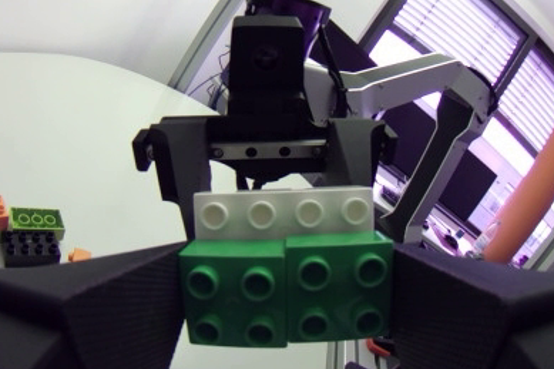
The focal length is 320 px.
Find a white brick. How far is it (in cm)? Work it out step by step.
Location: (288, 211)
Endpoints: (194, 217), (372, 210)
Span in pixels = √((372 − 194)² + (217 − 210)²) = 178 px
Actual span ≈ 6.4 cm
Depth = focal length × actual span ÷ span in pixels = 320 × 6.4 ÷ 178 = 11.5 cm
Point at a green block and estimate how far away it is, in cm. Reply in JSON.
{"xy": [295, 287], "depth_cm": 9.7}
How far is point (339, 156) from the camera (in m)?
0.164
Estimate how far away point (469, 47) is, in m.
2.215
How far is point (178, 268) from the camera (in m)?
0.097
